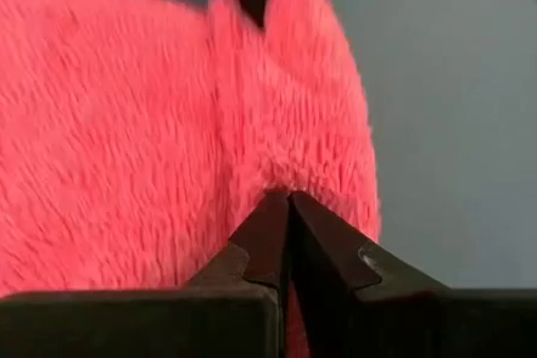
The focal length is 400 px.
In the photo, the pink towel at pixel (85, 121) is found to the left of the gripper.
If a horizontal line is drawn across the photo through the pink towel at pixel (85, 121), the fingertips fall below it.
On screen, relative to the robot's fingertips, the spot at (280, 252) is lower.
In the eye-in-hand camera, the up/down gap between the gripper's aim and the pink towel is 1 inch up.
